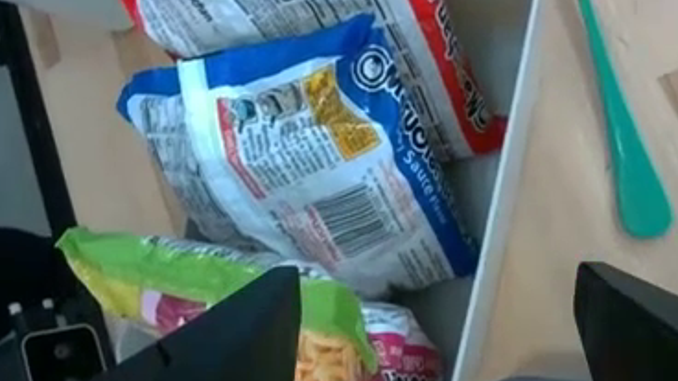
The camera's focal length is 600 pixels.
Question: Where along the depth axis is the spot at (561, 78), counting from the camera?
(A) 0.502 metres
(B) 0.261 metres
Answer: (B) 0.261 metres

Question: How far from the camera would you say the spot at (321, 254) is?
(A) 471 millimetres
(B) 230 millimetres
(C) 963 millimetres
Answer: (B) 230 millimetres

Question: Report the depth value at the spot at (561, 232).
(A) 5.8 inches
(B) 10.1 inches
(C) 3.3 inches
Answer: (B) 10.1 inches

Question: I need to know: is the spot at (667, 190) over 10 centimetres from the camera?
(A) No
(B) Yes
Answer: (B) Yes

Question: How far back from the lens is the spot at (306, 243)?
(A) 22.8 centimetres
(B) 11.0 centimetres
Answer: (A) 22.8 centimetres

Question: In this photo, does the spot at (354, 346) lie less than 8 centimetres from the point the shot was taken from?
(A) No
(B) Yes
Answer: (A) No

